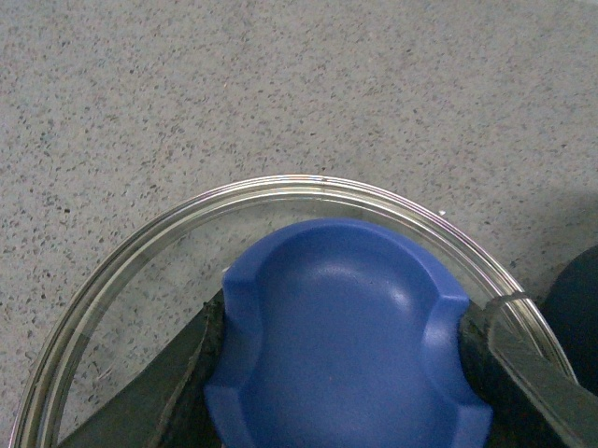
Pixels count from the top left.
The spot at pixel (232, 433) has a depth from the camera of 68 millimeters.
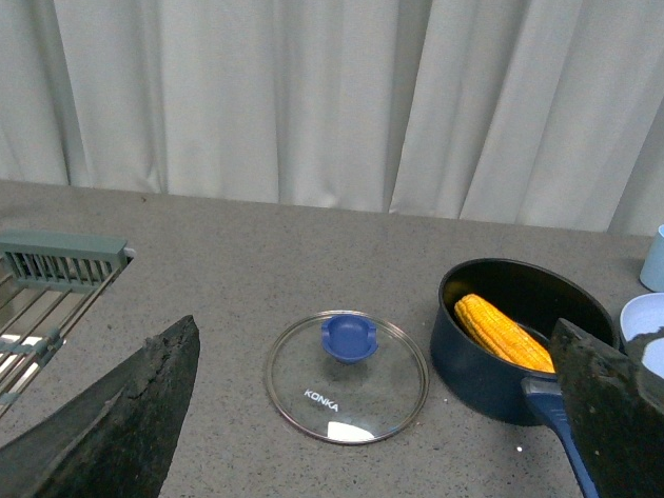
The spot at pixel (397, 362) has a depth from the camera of 457 millimeters.
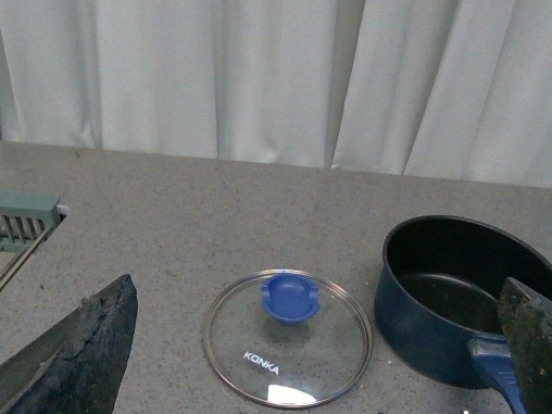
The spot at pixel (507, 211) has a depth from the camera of 669 millimeters.
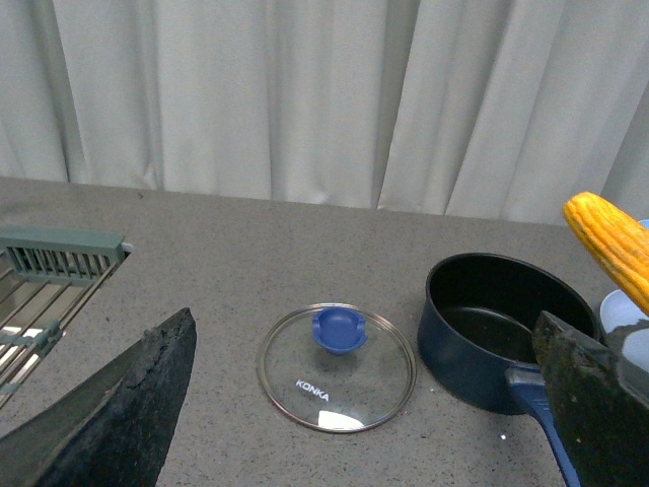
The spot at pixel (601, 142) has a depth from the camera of 651 millimeters.
